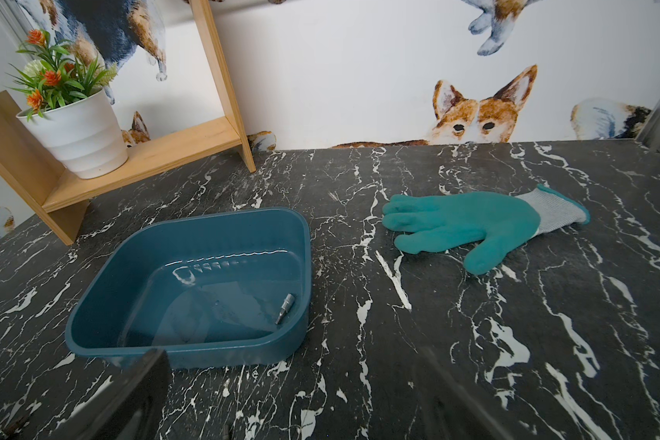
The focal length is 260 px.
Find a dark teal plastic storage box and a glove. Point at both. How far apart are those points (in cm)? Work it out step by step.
Dark teal plastic storage box: pixel (188, 291), depth ≈ 34.0 cm
Glove: pixel (452, 220), depth ≈ 32.6 cm
Difference in the image plane ≈ 34.7 cm
Depth difference = 34.0 - 32.6 = 1.4 cm
Distance = √(difference in the image plane² + depth difference²) = √(34.7² + 1.4²) = 34.7 cm
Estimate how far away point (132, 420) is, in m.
0.08
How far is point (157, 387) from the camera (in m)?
0.09
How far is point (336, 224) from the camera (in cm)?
38.5
